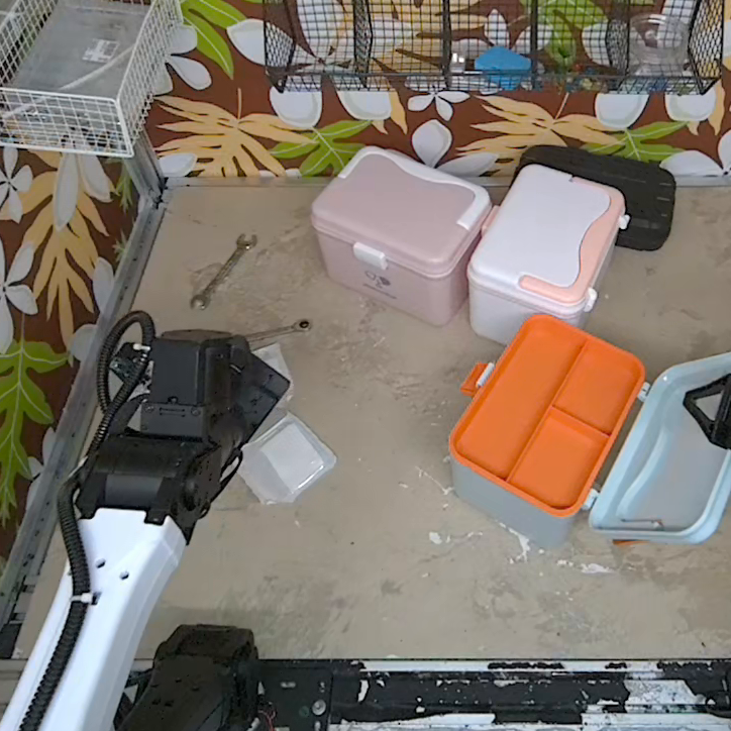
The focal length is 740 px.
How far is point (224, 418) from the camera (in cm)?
65.2
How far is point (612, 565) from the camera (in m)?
0.849
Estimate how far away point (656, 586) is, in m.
0.837
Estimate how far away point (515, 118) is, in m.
1.174
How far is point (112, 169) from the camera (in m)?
1.170
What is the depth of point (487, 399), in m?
0.859
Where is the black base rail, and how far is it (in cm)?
(255, 703), 69.5 cm
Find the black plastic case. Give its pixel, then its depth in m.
(647, 190), 1.152 m
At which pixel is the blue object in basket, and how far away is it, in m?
(506, 68), 0.960 m
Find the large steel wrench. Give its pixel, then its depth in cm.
(199, 301), 108.5 cm
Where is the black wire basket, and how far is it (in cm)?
(641, 8), 98.9 cm
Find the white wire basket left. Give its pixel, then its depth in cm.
(73, 57), 87.1 cm
